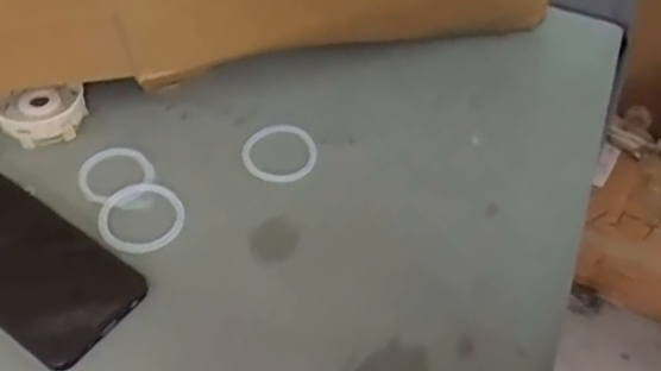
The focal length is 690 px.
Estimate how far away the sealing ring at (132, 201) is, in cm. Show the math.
Opposite edges: (78, 177), (155, 177)
True span ≈ 5.8 cm
Span in the image = 155 - 78 = 77 px
Distance from the camera = focal length · true span / span in the image = 690 · 5.8 / 77 = 52.0 cm
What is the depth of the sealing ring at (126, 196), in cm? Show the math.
Opposite edges: (97, 218), (184, 218)
True span ≈ 6.2 cm
Span in the image = 184 - 97 = 87 px
Distance from the camera = focal length · true span / span in the image = 690 · 6.2 / 87 = 49.2 cm
